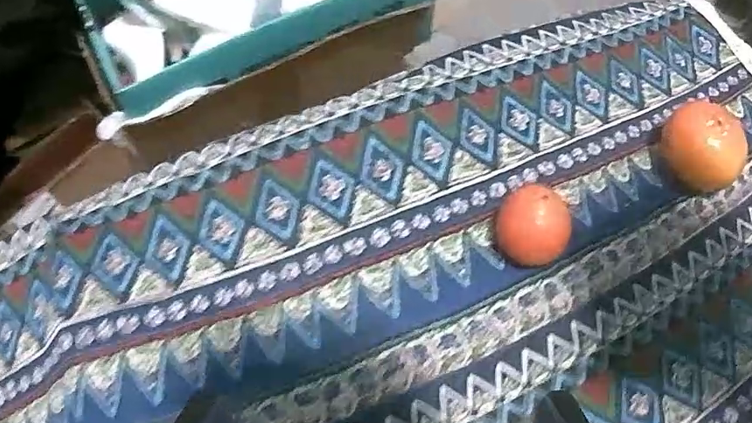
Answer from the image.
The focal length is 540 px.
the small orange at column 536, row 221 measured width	4.4 centimeters
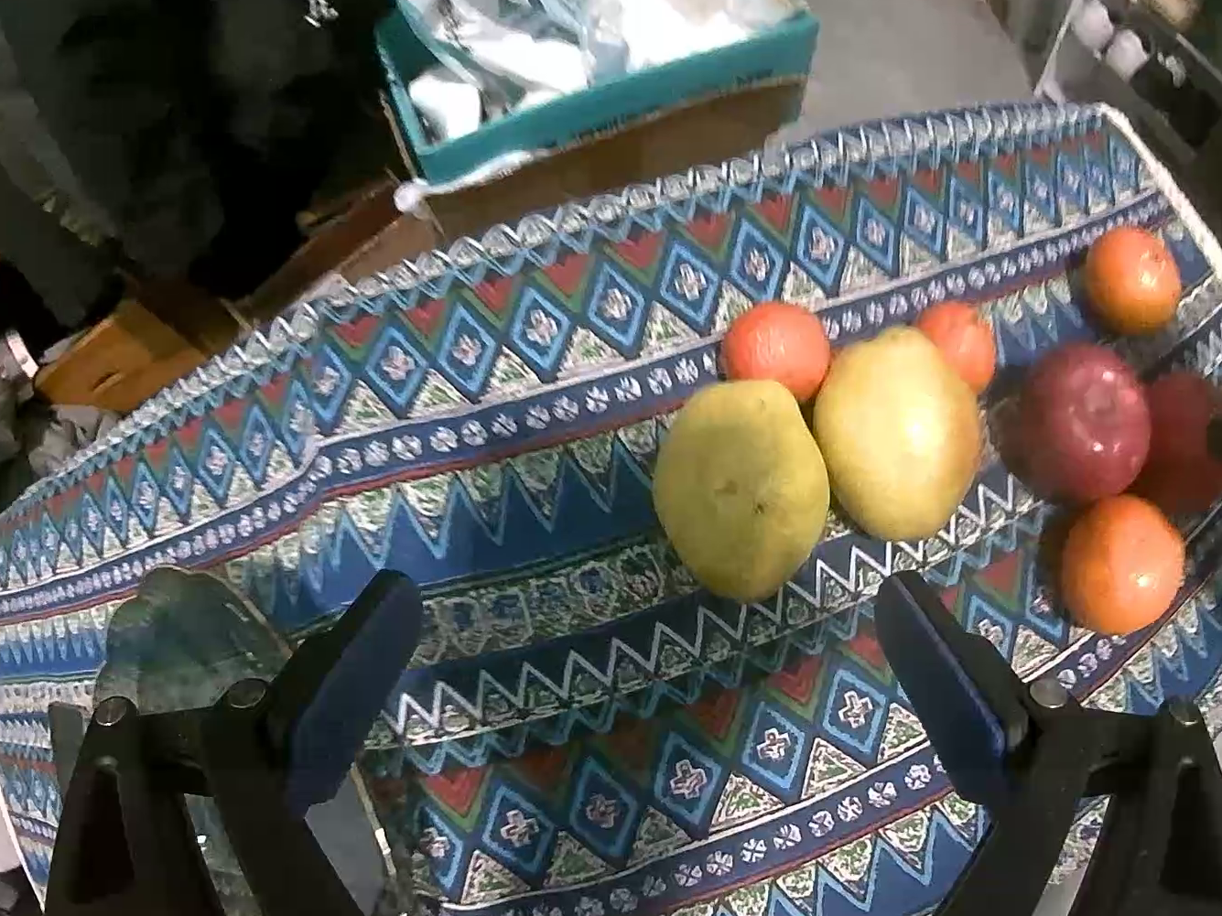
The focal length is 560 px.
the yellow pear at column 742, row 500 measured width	5.9 centimeters
